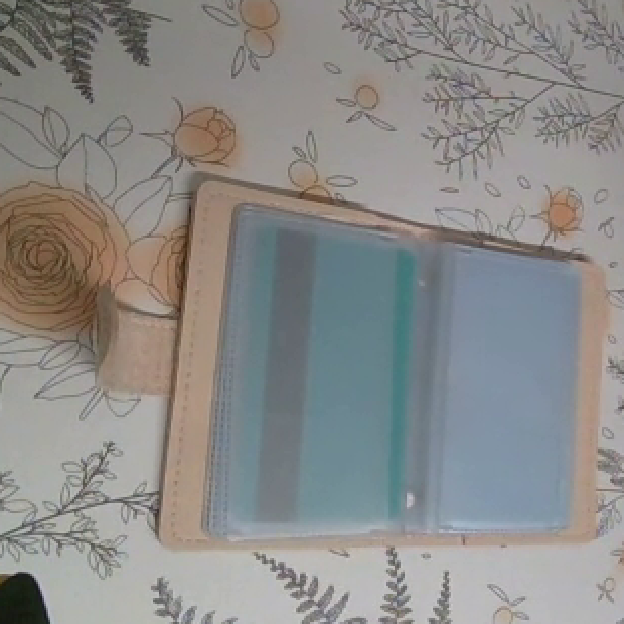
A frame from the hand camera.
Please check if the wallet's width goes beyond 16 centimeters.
No.
